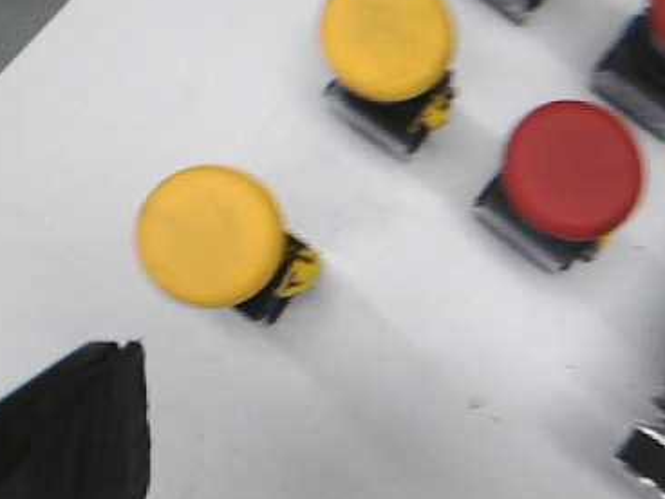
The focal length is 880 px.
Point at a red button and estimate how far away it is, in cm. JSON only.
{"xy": [573, 176], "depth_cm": 23.2}
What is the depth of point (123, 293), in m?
0.295
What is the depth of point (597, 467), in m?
0.288
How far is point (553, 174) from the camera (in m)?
0.232
